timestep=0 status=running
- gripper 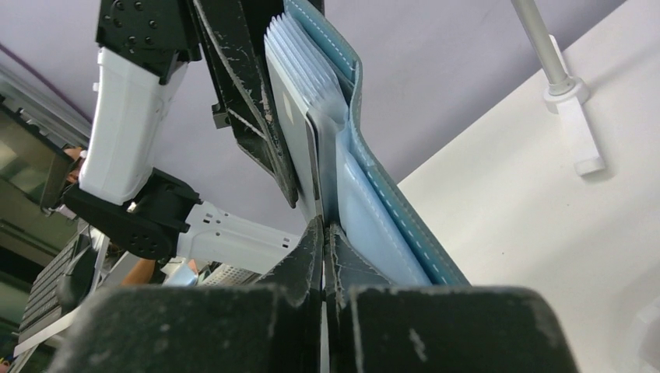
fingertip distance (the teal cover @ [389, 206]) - 49 millimeters
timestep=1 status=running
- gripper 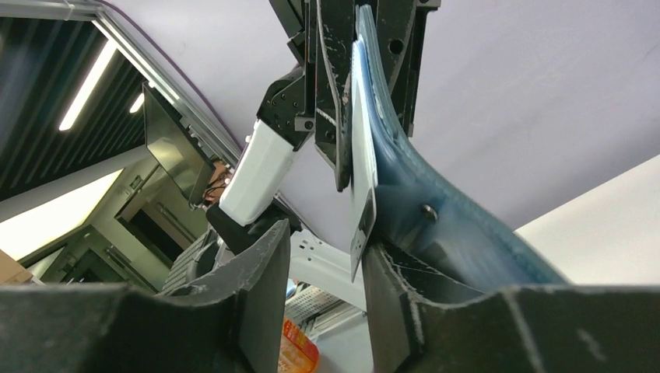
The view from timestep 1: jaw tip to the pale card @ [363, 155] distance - 48 millimeters
